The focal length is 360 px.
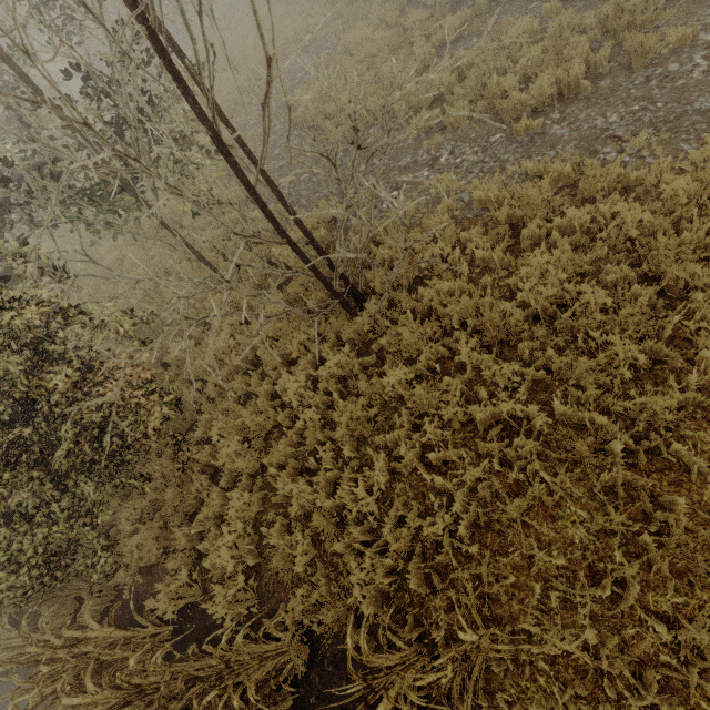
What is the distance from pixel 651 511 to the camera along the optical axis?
335 cm

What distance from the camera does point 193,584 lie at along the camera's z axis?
5023 millimetres

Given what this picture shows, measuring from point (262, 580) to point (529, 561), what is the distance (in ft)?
11.2

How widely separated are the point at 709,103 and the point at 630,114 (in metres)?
0.97

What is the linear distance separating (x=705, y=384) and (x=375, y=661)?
4.28 m

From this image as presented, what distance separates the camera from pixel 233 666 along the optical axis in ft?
11.1

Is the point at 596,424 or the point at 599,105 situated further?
the point at 599,105

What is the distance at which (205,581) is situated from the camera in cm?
519

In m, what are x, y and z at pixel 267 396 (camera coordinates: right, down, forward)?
(-1.55, 0.74, 6.32)

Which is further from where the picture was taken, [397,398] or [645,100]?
[645,100]

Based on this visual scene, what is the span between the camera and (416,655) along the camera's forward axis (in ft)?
12.1

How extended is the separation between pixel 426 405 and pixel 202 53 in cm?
2558

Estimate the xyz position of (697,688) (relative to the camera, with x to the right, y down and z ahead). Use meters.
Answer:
(2.77, 2.70, 2.87)

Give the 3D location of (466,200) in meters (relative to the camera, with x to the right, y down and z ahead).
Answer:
(2.07, -2.88, 6.60)

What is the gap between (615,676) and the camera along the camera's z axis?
2.99m

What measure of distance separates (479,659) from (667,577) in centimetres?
188

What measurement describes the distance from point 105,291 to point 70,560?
8.03 meters

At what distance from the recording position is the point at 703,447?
354 centimetres

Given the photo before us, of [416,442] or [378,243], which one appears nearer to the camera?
[416,442]

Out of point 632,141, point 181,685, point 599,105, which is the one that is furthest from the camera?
point 599,105

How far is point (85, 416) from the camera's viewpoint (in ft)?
15.8

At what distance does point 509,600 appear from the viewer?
3631 millimetres

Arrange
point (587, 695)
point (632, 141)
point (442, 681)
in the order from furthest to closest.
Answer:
point (632, 141) → point (587, 695) → point (442, 681)
